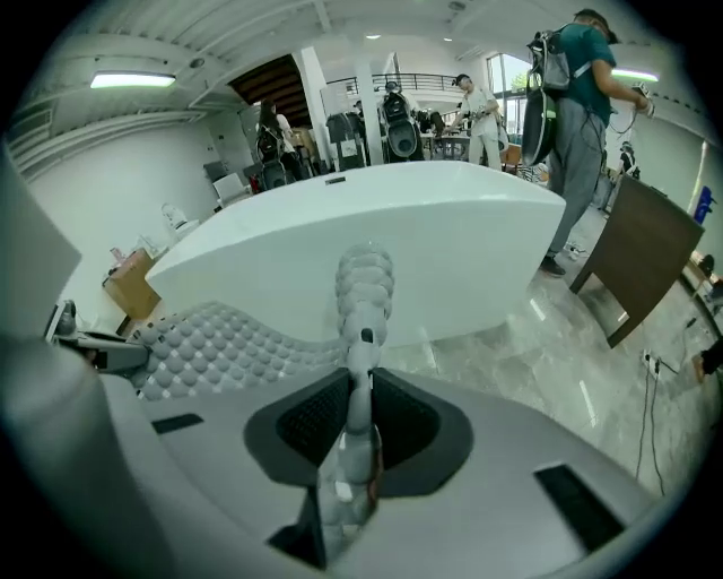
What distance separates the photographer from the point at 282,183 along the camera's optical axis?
1763mm

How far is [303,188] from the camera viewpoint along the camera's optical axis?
79.2 cm

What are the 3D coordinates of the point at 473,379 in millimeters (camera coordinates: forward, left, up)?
(577, -461, -390)

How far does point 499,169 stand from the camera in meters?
2.211

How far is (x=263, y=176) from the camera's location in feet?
5.526

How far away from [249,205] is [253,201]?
32mm

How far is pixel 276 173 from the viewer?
5.516 ft

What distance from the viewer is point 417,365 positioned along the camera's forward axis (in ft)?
2.254

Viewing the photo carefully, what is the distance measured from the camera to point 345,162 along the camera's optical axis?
2121mm

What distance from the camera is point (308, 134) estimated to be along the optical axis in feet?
7.783

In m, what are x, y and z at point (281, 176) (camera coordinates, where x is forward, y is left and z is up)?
(1.713, 0.955, 1.284)

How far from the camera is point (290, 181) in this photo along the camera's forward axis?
1827 millimetres

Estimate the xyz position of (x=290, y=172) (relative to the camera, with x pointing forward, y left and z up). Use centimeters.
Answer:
(178.9, 88.2, 139.2)
